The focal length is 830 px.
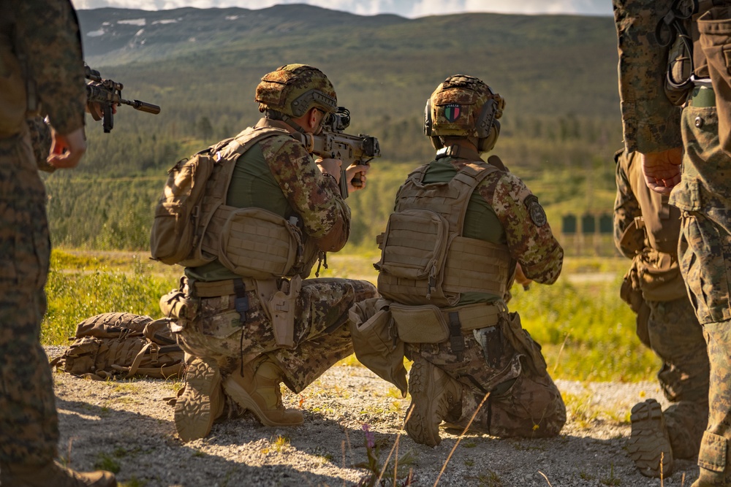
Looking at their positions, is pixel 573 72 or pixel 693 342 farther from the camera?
pixel 573 72

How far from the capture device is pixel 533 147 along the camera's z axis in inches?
2154

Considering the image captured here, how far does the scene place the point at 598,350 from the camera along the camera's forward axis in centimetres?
1275

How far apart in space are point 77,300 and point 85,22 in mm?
7679

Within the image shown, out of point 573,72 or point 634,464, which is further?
point 573,72

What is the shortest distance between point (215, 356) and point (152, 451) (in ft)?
2.35

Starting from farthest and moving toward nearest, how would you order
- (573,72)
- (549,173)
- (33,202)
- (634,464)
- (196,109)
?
(573,72)
(549,173)
(196,109)
(634,464)
(33,202)

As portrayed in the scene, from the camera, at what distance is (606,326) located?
1460 centimetres

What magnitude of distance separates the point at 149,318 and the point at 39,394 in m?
3.05

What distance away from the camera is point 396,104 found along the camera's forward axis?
60625 millimetres

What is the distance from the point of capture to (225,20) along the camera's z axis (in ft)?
130

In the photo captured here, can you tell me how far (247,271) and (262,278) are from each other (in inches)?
5.0

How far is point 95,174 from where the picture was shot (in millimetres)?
10000

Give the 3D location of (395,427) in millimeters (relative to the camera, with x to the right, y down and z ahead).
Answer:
(186, 1159, 5227)

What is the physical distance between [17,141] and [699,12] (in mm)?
2812

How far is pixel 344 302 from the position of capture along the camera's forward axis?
539 cm

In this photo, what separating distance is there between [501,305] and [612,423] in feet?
4.79

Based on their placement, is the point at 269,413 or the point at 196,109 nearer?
the point at 269,413

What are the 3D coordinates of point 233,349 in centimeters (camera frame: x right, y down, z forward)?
(-77, 62, 485)

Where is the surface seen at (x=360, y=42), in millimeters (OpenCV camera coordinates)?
(-514, -18848, 77875)

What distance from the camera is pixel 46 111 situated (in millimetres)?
3334

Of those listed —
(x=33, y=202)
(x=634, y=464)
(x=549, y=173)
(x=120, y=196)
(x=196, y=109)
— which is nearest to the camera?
(x=33, y=202)

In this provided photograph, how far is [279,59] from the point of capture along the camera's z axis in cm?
5334
